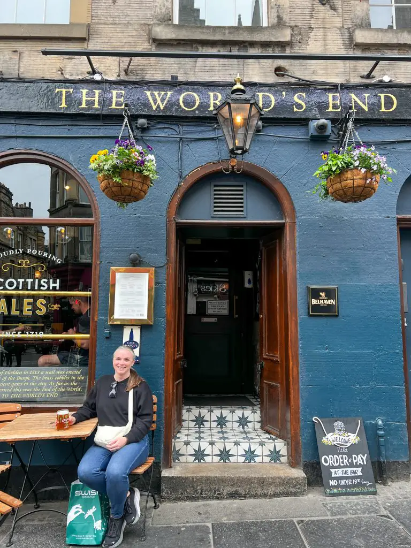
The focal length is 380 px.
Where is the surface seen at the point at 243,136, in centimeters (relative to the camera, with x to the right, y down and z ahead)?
(39, -144, 399)

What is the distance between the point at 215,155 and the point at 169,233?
3.76 feet

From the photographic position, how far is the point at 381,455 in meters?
4.39

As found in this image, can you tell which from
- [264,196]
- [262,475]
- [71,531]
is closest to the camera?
[71,531]

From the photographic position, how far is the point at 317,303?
4.55 m

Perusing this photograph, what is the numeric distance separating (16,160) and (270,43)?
3.65 meters

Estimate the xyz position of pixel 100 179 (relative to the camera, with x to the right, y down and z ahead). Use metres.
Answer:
(-1.06, -0.96, 3.88)

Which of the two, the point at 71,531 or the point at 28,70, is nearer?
the point at 71,531

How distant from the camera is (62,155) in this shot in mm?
4750

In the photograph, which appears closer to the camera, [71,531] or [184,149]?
[71,531]

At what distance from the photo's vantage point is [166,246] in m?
4.61

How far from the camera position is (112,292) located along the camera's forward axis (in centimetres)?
449

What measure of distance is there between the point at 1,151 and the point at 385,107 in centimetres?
485

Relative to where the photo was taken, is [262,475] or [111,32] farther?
[111,32]

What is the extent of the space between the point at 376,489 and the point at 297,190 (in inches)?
140

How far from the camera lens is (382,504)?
13.1 feet

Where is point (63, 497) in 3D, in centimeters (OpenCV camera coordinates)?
(-155, 245, 419)

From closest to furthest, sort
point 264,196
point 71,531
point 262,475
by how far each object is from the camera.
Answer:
point 71,531 < point 262,475 < point 264,196

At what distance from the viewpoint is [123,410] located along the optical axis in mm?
3641

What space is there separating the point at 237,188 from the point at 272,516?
3684 mm

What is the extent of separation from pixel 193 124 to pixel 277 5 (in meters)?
2.13

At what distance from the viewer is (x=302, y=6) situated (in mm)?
5242

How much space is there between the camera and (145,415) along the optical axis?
3.66m
